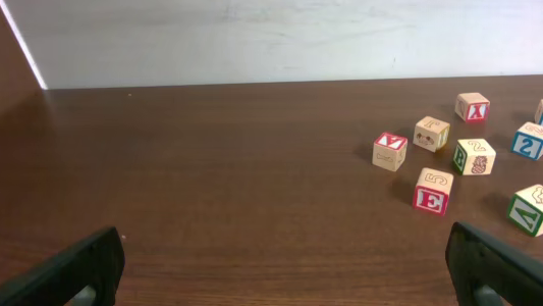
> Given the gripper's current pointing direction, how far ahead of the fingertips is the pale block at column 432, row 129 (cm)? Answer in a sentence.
Measured along the approach axis, the fingertips are short of the pale block at column 432, row 129 by 28.7 centimetres.
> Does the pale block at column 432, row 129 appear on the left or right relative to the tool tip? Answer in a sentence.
Relative to the end effector, the pale block at column 432, row 129 falls on the right.
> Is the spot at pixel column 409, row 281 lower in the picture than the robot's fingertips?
Yes.
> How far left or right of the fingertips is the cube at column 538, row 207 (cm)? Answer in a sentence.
The sideways correction needed to align the end effector with the cube at column 538, row 207 is 21.8 centimetres to the right.
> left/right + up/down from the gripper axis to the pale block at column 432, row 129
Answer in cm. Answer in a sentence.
Aligning the claw with the pale block at column 432, row 129 in the gripper's frame takes 17.6 centimetres to the right and 10.8 centimetres down.
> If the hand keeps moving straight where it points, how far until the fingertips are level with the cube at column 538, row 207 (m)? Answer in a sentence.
Along where the gripper points, the separation between its tips and the cube at column 538, row 207 is 0.154 metres.
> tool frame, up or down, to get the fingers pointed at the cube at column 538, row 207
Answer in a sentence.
To aim directly at the cube at column 538, row 207, the end effector must shift, in its own frame, down.
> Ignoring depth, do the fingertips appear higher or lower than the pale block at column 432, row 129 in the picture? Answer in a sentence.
The fingertips are lower in the picture.
